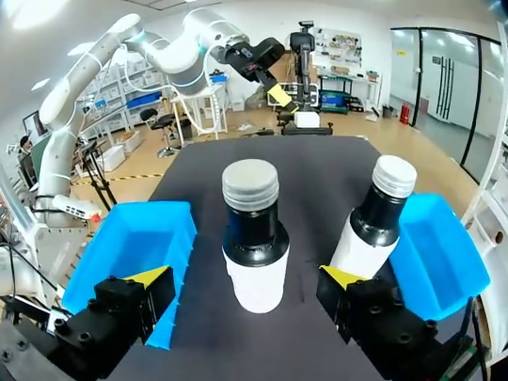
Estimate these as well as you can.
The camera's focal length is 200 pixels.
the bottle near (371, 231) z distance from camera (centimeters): 16.0
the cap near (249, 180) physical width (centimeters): 3.7
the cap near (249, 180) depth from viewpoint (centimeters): 12.9
